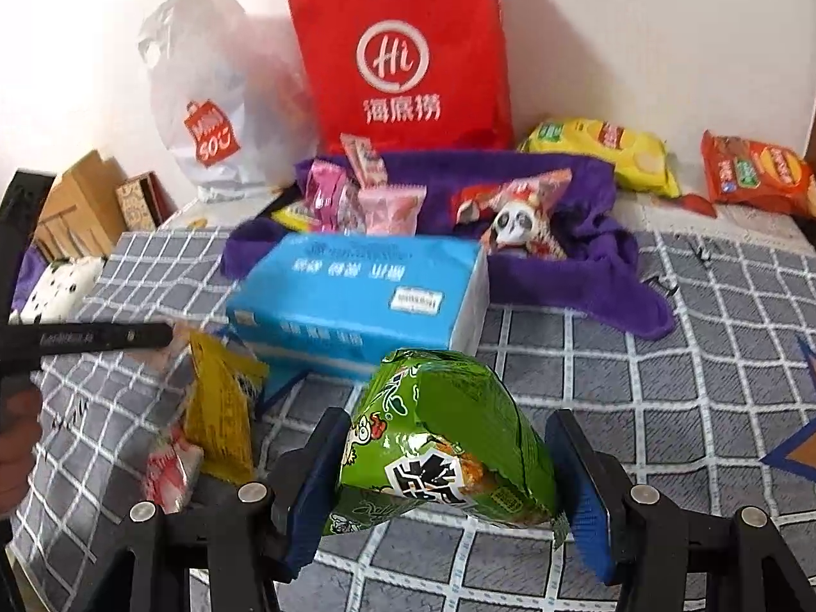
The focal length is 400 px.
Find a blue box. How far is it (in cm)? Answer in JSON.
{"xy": [329, 302], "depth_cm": 21.7}
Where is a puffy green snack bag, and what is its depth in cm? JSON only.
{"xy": [439, 432], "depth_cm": 8.0}
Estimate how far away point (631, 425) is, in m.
0.201
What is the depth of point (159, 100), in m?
0.384
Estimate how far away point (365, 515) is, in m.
0.094
